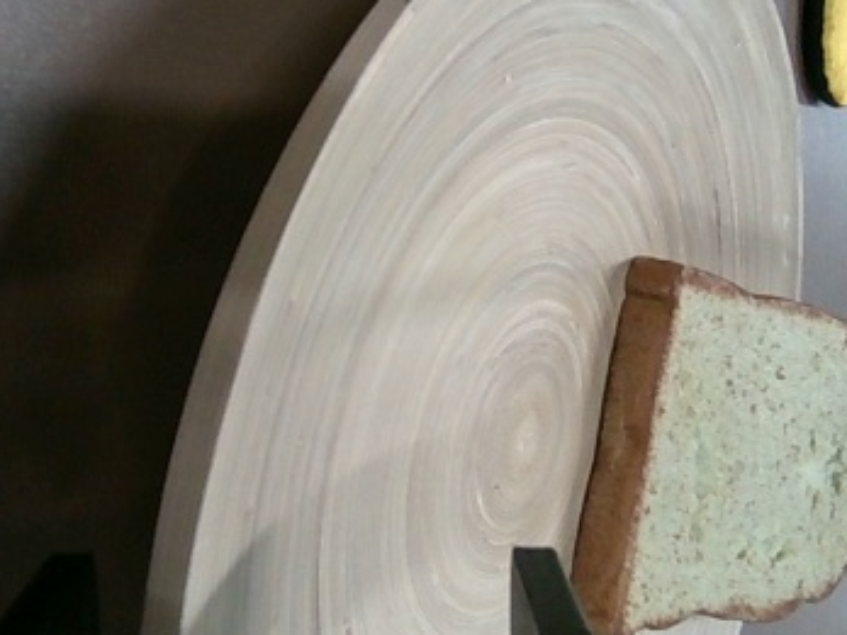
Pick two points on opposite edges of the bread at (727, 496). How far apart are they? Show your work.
True span ≈ 10.4 cm
Edge pixels: (705, 614), (765, 298)
Span in the image = sqrt((765 - 705)^2 + (614 - 298)^2) = 322 px
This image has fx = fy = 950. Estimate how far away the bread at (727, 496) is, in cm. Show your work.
Depth = focal length * true span / span in the image = 950 * 10.4 / 322 = 30.7 cm
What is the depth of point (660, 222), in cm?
29.4
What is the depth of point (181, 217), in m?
0.177
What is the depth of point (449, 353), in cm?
21.9
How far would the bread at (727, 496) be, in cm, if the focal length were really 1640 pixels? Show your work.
Depth = focal length * true span / span in the image = 1640 * 10.4 / 322 = 53.0 cm
